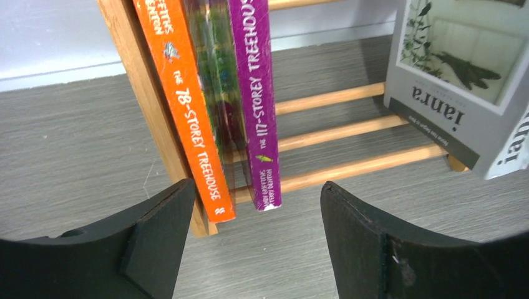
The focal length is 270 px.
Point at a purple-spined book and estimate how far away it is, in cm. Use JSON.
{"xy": [259, 136], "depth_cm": 19.1}
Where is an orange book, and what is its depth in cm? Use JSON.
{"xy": [160, 14], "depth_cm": 13.5}
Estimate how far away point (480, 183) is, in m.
0.38
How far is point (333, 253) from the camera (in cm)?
12.3
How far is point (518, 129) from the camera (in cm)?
21.4
